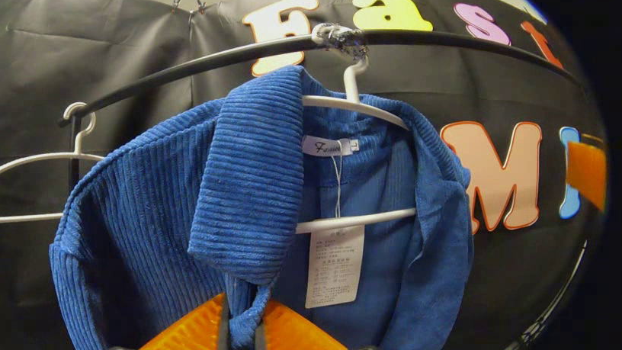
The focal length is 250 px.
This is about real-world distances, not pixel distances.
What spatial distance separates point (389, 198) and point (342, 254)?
2.48 inches

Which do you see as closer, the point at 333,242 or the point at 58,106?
the point at 333,242

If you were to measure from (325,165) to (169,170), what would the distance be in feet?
0.351

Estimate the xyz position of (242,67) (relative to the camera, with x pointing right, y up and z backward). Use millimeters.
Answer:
(-176, 350, -612)

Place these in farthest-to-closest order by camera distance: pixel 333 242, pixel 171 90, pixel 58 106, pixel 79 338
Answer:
1. pixel 171 90
2. pixel 58 106
3. pixel 333 242
4. pixel 79 338

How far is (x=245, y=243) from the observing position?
0.092 m

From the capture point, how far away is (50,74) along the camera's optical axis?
0.783ft

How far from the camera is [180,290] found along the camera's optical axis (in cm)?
10.5

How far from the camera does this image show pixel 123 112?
423 mm

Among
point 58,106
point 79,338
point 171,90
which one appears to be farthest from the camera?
point 171,90

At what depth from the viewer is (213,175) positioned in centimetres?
9.3

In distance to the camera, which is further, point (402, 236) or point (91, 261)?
point (402, 236)

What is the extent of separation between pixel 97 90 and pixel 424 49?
2.536ft

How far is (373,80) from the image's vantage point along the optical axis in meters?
0.511

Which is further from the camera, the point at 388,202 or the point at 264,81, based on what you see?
the point at 388,202

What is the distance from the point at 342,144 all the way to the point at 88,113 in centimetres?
30.6

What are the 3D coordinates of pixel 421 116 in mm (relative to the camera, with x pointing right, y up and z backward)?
(88, 50, -172)

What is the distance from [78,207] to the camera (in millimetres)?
73

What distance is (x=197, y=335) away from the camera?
2.76 inches

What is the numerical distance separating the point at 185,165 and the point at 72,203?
0.063 meters

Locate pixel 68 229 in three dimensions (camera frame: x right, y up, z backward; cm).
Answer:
(-11.0, -2.9, -6.8)

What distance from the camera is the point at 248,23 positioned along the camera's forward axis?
1.980 ft

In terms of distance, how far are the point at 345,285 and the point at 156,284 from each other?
5.63 inches
